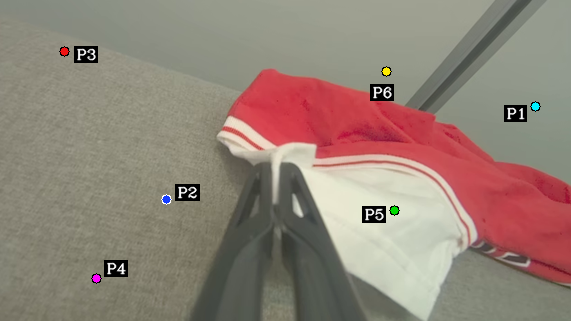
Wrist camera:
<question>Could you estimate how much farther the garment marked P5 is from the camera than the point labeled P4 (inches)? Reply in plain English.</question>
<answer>About 1.6 inches further away.</answer>
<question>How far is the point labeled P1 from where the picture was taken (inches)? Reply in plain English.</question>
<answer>Close to 22.6 inches.</answer>
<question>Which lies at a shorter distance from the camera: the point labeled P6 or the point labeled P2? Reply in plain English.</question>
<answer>Closer: the point labeled P2</answer>
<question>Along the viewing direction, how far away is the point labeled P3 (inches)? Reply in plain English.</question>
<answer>Its depth is about 7.7 inches.</answer>
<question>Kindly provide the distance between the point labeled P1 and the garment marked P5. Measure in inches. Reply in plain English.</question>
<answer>Roughly 22.6 inches in a straight line.</answer>
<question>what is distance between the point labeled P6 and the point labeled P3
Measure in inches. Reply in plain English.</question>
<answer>17.4 inches or so.</answer>
